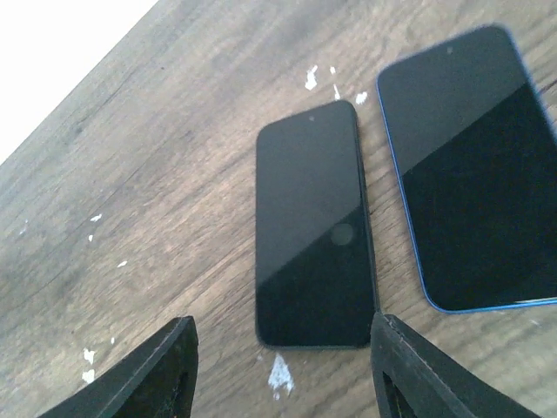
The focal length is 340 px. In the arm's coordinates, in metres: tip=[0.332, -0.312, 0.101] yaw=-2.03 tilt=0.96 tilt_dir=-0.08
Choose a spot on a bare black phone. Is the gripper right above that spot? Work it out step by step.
Bare black phone: at (313, 232)
Spot straight below the gripper: (366, 348)
Error right in the picture ~ -0.023 m
Error up in the picture ~ 0.063 m
Picture right, in the arm's axes = (cos(yaw), sin(yaw)) = (cos(-2.03), sin(-2.03)) = (-0.443, -0.896)
Picture up, in the arm's axes = (-sin(yaw), cos(yaw)) = (0.896, -0.443)
Move = error right * picture right + error up * picture up = -0.023 * (-0.443, -0.896) + 0.063 * (0.896, -0.443) = (0.067, -0.007) m
Goal = tip + move = (0.332, -0.312) + (0.067, -0.007) = (0.399, -0.319) m
Distance to move = sqrt(0.067**2 + (-0.007)**2) = 0.067 m
Lined up (within 0.02 m)? 0.067 >= 0.02, so no
